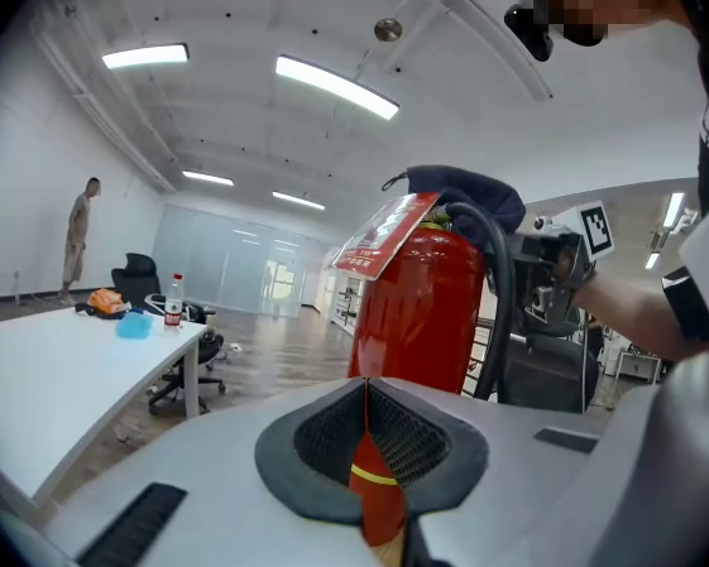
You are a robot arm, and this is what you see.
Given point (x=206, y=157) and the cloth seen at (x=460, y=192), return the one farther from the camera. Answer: point (x=206, y=157)
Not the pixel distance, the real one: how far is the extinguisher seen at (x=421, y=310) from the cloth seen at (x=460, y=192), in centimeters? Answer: 14.1
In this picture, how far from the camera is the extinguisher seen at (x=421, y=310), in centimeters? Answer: 14.8
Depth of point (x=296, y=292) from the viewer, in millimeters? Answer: 5308
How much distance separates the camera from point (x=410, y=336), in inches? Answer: 5.9
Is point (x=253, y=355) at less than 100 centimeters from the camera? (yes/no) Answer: No
